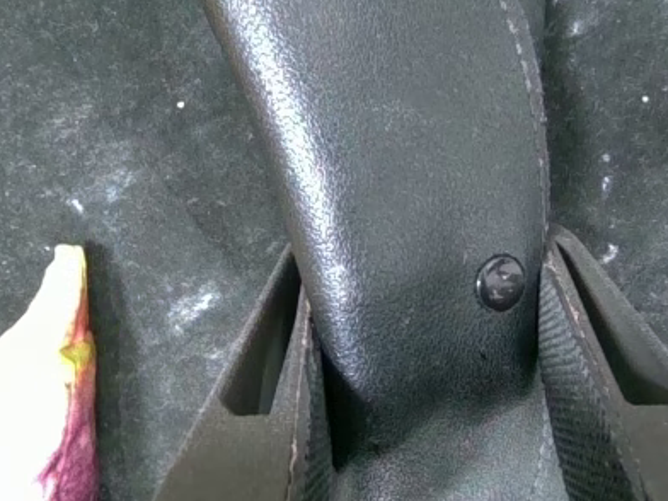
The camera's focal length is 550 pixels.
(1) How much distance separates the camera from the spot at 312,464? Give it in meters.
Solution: Looks like 0.106 m.
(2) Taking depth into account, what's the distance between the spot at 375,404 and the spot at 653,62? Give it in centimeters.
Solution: 9.9 cm or so.
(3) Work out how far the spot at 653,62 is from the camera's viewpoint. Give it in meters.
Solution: Its depth is about 0.117 m.
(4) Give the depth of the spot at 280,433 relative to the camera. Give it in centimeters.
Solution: 10.0 cm from the camera.
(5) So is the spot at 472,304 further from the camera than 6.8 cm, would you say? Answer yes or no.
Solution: yes
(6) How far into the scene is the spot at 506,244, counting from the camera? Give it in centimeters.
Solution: The spot at 506,244 sits about 12.5 cm away.
